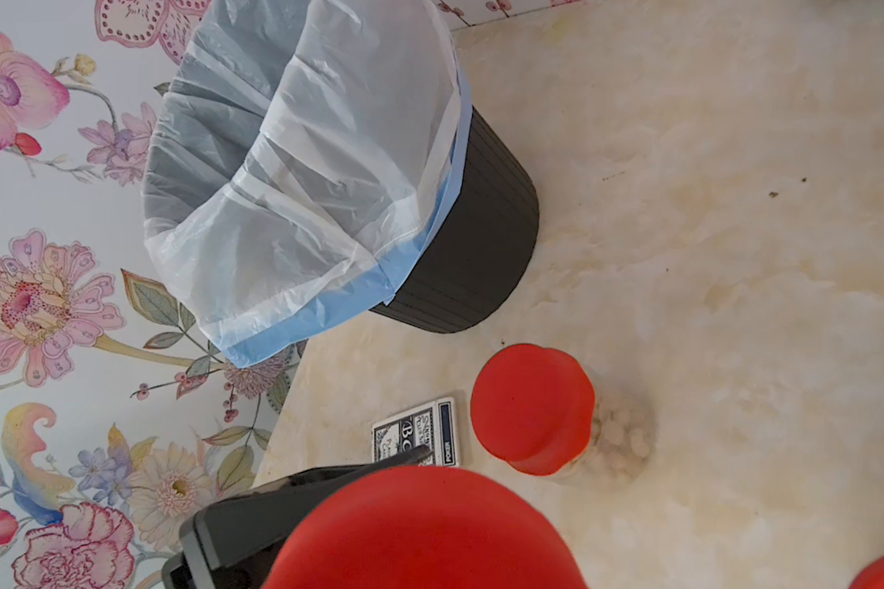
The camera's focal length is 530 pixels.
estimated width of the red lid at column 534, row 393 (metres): 0.07
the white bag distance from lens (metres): 0.29
